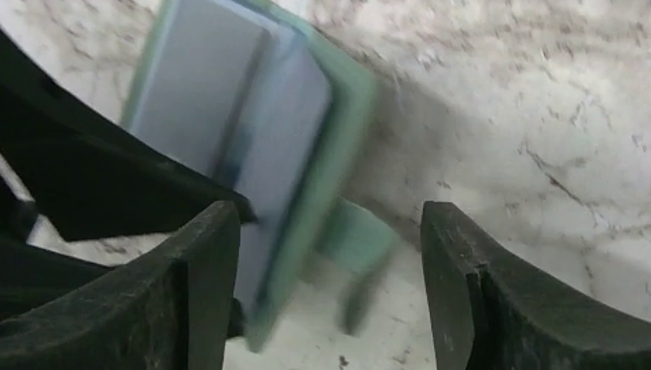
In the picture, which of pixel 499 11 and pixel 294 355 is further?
pixel 294 355

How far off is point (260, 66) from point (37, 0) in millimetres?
184

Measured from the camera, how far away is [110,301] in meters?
0.09

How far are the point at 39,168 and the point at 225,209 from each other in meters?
0.10

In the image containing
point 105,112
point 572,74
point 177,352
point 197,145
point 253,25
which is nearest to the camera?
point 177,352

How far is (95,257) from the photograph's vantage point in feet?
1.08

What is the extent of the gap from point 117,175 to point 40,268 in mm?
50

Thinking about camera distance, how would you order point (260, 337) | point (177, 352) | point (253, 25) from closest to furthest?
point (177, 352), point (260, 337), point (253, 25)

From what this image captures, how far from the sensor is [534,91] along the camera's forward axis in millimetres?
191

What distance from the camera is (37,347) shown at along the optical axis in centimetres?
6.4

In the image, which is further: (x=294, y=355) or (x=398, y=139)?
(x=294, y=355)

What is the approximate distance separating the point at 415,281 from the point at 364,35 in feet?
0.31

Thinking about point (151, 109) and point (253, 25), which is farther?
point (151, 109)

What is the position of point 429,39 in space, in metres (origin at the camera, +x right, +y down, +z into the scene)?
(0.038, -0.053, 0.212)

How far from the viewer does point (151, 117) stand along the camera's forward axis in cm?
29.3

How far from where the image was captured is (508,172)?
19.8 cm

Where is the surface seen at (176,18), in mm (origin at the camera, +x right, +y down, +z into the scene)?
(-70, -79, 280)

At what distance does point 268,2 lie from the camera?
0.25 meters

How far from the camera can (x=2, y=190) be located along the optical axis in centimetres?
21.4

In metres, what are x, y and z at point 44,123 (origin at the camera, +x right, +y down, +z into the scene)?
(-0.088, -0.020, 0.189)

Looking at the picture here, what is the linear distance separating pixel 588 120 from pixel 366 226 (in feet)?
0.28

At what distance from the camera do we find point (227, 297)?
13.5 centimetres

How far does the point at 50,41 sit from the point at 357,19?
0.21m
